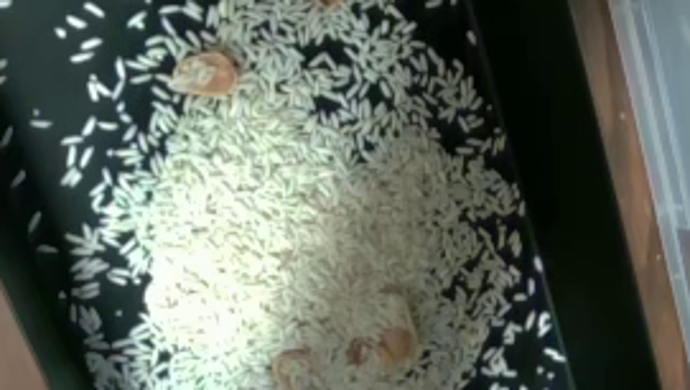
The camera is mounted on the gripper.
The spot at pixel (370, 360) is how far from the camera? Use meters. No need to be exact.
0.31
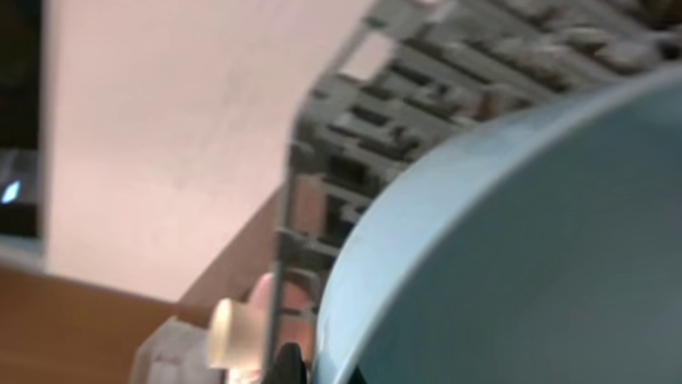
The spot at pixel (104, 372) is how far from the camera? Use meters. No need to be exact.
1.17
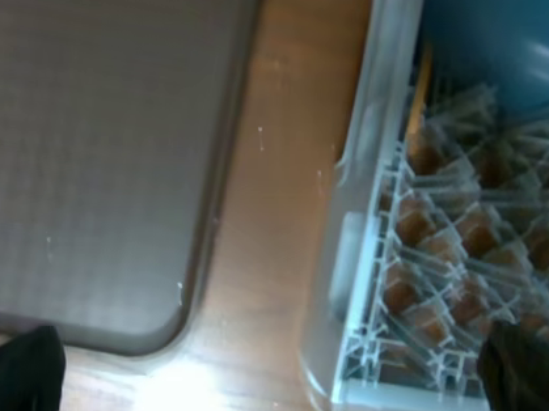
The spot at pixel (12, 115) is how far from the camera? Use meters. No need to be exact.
0.32
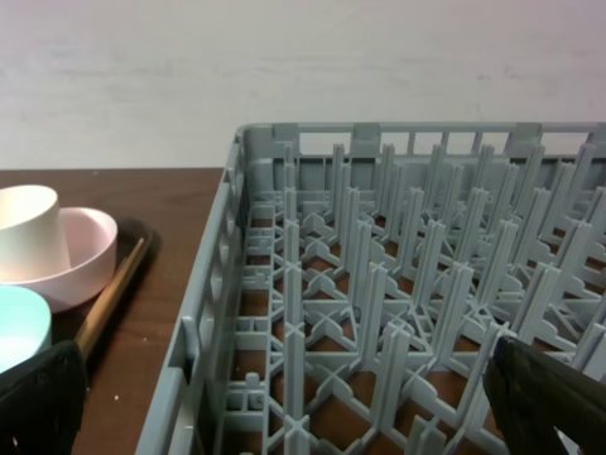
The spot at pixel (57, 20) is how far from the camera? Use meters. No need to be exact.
0.50
